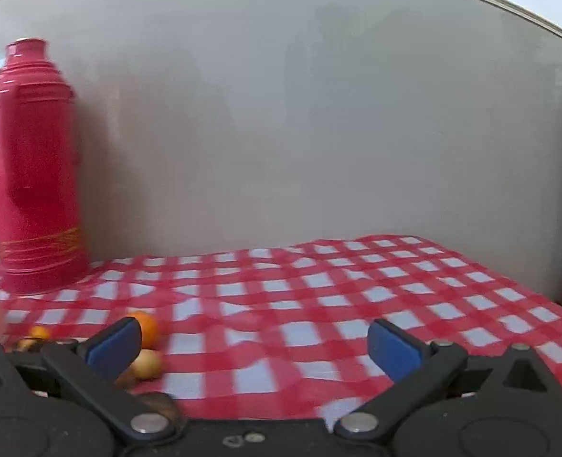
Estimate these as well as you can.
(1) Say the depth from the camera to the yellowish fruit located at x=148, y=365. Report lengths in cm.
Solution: 25.1
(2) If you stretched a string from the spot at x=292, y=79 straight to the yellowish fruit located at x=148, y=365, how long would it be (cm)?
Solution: 49.0
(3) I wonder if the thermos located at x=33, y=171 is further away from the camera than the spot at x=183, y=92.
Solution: no
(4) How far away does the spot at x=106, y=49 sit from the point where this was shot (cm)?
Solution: 48.6
